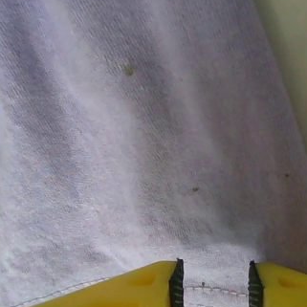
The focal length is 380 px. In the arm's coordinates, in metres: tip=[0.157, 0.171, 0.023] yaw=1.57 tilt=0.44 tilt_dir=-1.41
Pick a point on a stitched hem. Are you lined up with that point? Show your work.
Stitched hem: pixel (211, 289)
Where the gripper would land: (232, 251)
Gap right in the image ≈ -0.007 m
Gap up in the image ≈ -0.021 m
Image right, in the arm's axes = (cos(yaw), sin(yaw)) = (cos(1.57), sin(1.57)) = (0.001, 1.000)
Image up, in the arm's axes = (-sin(yaw), cos(yaw)) = (-1.000, 0.001)
Move = gap right · image right + gap up · image up = -0.007 · (0.001, 1.000) + (-0.021) · (-1.000, 0.001) = (0.021, -0.007) m
Goal = tip + move = (0.157, 0.171) + (0.021, -0.007) = (0.178, 0.164) m
Length of the move = √(0.021² + (-0.007)²) = 0.022 m
Lined up (within 0.02 m)? 0.022 ≥ 0.02, so no
